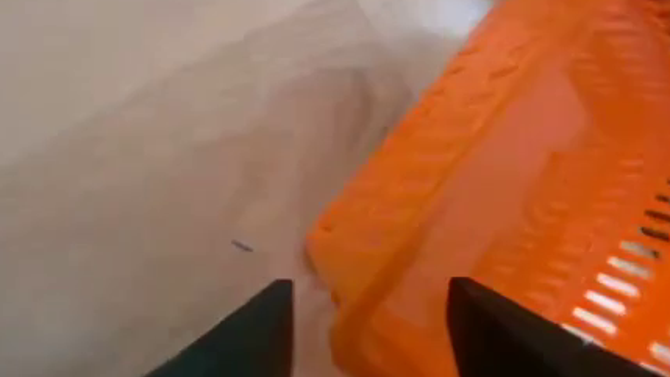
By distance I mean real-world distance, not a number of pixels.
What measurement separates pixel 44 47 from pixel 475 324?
97mm

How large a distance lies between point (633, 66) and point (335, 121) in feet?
0.399

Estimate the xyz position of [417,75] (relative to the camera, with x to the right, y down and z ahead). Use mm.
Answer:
(29, -40, 183)

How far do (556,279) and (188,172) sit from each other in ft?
0.453

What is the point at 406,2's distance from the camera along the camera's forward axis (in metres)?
0.191

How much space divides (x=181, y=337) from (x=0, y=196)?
41 millimetres

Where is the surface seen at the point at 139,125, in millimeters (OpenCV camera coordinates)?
(-42, -13, 107)

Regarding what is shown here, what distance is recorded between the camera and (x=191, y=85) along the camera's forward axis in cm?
11.8

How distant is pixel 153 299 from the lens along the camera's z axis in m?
0.095

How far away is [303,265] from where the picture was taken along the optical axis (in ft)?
0.415

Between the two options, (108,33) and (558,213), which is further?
(558,213)

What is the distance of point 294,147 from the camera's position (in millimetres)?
134

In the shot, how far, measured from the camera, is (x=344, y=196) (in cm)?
13.3

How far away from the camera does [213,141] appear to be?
0.118m

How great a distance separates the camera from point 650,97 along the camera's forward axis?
7.78 inches

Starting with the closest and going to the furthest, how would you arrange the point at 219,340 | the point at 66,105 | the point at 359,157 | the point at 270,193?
the point at 219,340 < the point at 66,105 < the point at 270,193 < the point at 359,157

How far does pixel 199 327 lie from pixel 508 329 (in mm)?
59

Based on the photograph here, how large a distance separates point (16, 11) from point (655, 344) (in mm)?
187

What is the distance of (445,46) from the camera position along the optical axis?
0.202m

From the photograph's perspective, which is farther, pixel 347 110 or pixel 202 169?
pixel 347 110

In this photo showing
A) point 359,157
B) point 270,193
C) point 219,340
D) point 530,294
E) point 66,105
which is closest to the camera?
point 219,340

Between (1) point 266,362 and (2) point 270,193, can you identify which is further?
(2) point 270,193

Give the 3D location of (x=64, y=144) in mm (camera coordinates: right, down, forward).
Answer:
(-52, -8, 95)
